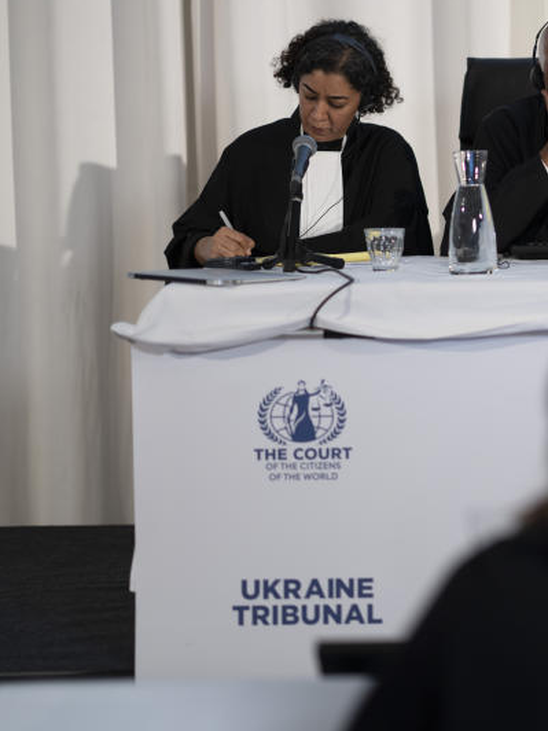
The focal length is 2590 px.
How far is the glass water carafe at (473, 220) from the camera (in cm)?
558.2
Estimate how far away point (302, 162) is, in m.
5.67
